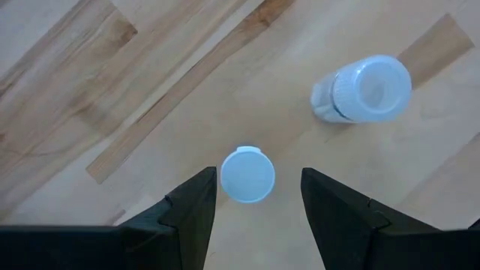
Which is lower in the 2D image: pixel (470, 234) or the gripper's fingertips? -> Pixel (470, 234).
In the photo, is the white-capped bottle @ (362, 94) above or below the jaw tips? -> Above.
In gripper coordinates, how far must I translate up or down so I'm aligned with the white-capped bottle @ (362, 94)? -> Up: 3.5 cm.
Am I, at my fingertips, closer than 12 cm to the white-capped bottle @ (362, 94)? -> Yes.
